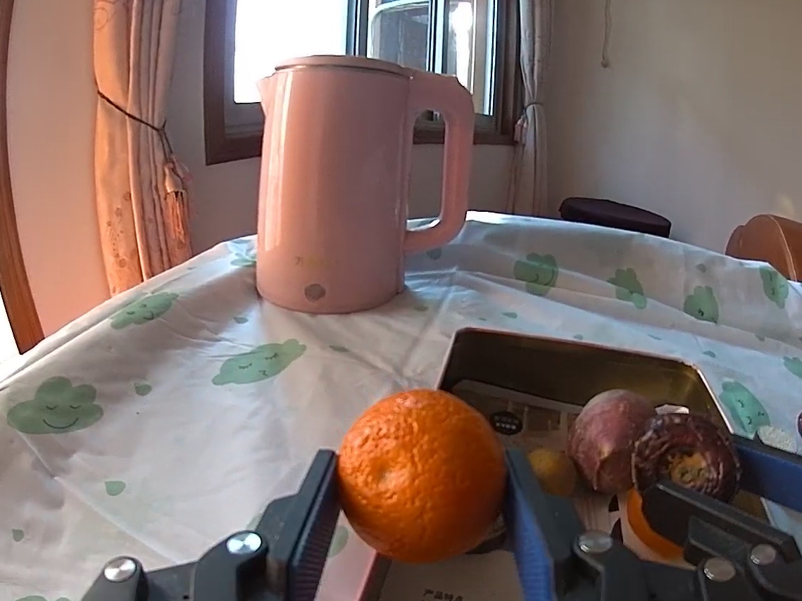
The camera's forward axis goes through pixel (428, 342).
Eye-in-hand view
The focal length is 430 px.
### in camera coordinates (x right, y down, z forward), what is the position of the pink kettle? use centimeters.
-6.8, -9.3, 33.6

